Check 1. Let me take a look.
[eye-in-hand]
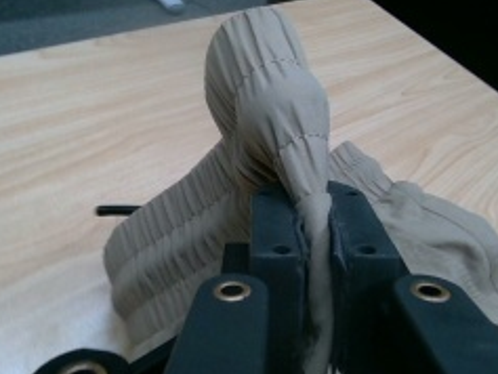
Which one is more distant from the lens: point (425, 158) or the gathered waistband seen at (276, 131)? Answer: Depth comparison of point (425, 158) and the gathered waistband seen at (276, 131): the farther is point (425, 158).
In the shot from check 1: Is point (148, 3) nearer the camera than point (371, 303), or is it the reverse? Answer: Between point (148, 3) and point (371, 303), the one that comes first in depth is point (371, 303).
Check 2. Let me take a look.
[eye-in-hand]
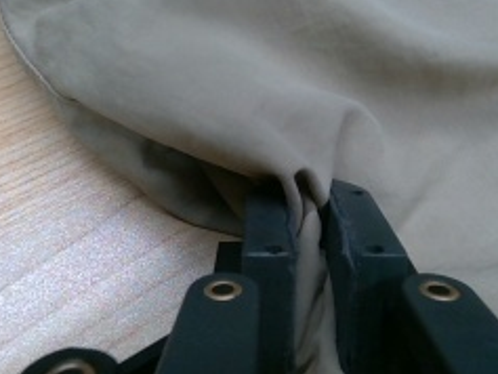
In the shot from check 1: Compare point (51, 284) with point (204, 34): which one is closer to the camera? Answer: Between point (51, 284) and point (204, 34), the one closer to the camera is point (51, 284).
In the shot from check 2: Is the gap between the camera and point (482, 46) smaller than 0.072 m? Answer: No.
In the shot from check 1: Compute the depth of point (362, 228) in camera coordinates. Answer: Seen from the camera, point (362, 228) lies at a depth of 0.090 m.
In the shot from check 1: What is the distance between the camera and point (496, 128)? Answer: From the look of it, point (496, 128) is 0.440 m from the camera.
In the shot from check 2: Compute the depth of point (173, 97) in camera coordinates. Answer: The estimated depth of point (173, 97) from the camera is 0.095 m.
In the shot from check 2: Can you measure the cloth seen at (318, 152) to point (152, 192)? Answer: A straight line from the cloth seen at (318, 152) to point (152, 192) would be 0.037 m long.
